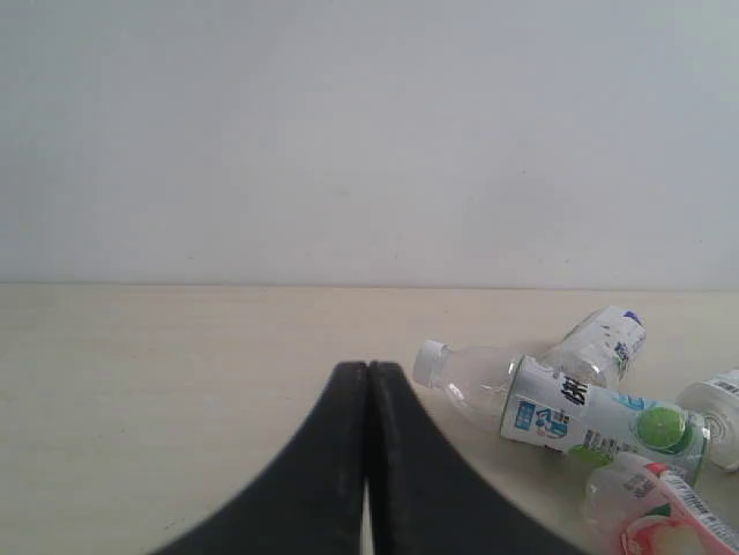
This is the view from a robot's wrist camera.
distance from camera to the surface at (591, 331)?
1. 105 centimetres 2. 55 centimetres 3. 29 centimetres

2

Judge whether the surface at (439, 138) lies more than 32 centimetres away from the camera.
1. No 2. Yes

2

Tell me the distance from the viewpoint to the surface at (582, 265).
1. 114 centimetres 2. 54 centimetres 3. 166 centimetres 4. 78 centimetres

4

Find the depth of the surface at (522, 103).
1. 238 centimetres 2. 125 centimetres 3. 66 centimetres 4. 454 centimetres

3

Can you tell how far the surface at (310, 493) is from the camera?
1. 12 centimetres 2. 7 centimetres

2

